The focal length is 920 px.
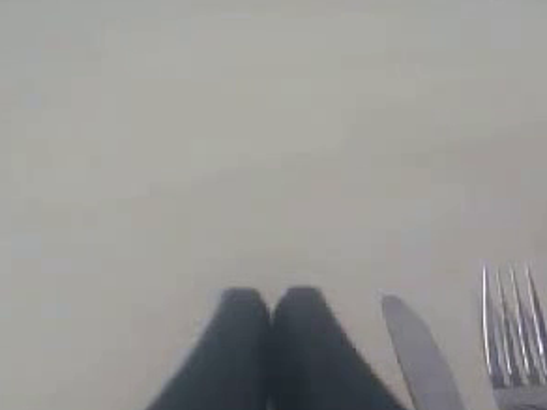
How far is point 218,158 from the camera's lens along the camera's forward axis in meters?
0.48

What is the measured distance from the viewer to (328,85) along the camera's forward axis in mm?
541

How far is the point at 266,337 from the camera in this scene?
100 millimetres

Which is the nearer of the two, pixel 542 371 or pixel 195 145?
pixel 542 371

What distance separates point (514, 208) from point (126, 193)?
0.19 meters

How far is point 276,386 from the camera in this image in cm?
9.1

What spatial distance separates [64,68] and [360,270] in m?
0.26

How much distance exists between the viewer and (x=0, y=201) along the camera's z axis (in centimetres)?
46.3

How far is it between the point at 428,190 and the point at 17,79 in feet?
0.88

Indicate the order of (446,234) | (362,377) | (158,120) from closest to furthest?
1. (362,377)
2. (446,234)
3. (158,120)

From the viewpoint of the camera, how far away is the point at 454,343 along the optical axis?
0.37 meters

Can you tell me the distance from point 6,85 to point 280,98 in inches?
6.63

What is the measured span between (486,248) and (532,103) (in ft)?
0.43

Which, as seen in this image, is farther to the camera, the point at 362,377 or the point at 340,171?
the point at 340,171

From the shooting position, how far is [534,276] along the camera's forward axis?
0.40 m

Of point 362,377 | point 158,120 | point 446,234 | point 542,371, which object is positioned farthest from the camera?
point 158,120

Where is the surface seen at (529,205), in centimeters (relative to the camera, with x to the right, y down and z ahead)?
(12.2, 0.0, 44.1)

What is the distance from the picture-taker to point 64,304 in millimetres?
401

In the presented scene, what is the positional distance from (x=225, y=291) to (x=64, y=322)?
0.225 feet

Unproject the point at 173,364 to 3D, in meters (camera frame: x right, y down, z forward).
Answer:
(-0.039, 0.062, 0.371)

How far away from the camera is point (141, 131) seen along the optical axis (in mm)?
509

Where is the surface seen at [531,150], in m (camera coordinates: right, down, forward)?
(0.133, -0.028, 0.477)

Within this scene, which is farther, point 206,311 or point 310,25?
point 310,25
